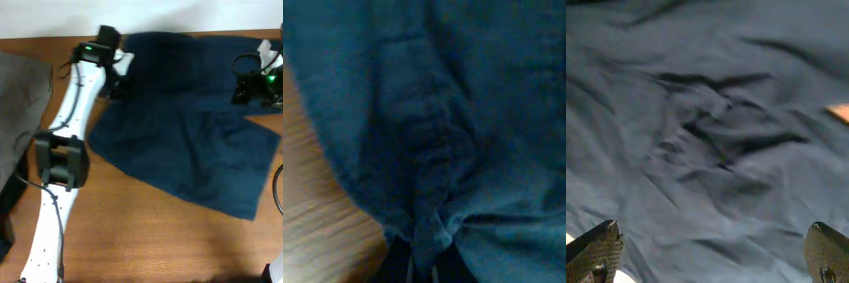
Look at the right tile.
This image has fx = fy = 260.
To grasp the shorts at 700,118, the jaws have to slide left.
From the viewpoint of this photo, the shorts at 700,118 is 25.0 cm away.
